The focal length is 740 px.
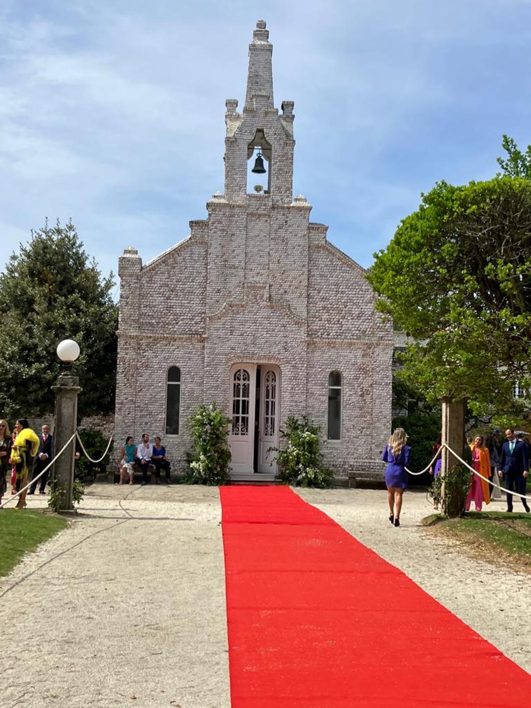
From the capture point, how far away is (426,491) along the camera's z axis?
64.8ft

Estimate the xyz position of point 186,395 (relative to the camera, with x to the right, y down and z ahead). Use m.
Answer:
(-2.16, 1.13, 20.19)

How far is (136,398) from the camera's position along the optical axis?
20125 millimetres

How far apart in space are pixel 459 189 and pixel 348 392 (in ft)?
32.5

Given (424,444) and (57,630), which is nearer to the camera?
(57,630)

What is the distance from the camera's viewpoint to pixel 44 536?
10.5 meters

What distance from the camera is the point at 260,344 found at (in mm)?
20312

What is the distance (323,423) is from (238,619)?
13.9 m

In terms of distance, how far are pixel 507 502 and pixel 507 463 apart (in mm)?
857

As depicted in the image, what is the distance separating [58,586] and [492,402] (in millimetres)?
7072

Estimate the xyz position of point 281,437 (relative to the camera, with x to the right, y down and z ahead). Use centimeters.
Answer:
(44, 226, 2008)

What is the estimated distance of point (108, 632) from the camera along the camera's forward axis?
242 inches

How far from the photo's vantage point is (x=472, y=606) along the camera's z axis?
742 centimetres

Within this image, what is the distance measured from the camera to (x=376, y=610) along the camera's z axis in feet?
23.2

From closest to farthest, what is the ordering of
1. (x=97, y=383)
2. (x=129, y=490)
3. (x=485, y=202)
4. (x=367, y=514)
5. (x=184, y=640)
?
(x=184, y=640) → (x=485, y=202) → (x=367, y=514) → (x=129, y=490) → (x=97, y=383)

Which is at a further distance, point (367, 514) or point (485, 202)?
point (367, 514)

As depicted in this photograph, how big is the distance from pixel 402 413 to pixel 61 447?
13.1 meters

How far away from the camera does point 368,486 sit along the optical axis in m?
19.9

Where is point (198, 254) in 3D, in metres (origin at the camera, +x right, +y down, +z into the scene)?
(-1.87, -2.77, 20.69)

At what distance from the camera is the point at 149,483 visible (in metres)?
19.3

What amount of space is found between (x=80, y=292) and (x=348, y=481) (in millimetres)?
10009

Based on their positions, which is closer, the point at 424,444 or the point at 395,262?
the point at 395,262

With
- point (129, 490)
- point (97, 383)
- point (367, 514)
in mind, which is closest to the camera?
point (367, 514)
